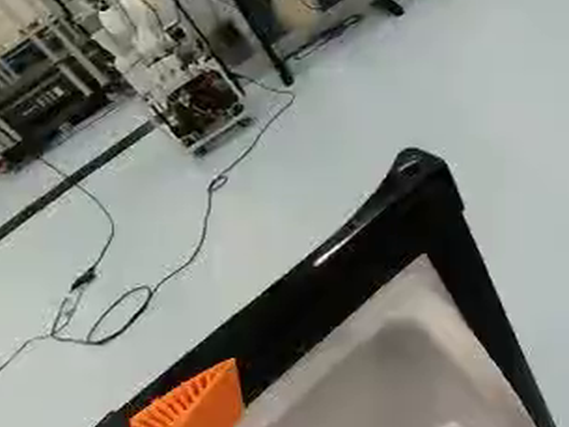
Query: Say whether point (165,239) sits closer to the lens than point (250,276) does.
Result: no
Query: Say whether point (25,166) sits closer to the lens than point (191,211) does.
Result: no
Query: Say whether point (263,213) sits closer to the lens than point (131,226) does.
Result: yes
